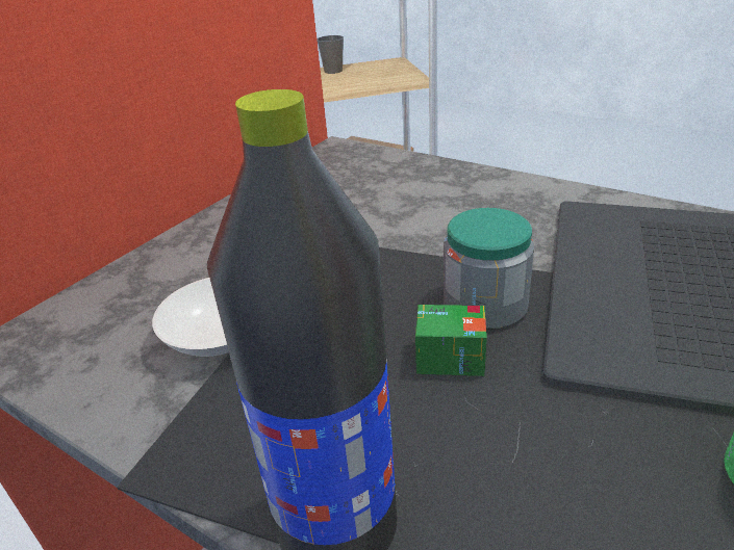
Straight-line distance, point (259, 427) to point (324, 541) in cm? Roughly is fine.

10 cm.

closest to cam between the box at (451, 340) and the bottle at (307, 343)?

The bottle.

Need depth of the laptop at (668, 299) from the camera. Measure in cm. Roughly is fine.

60 cm.

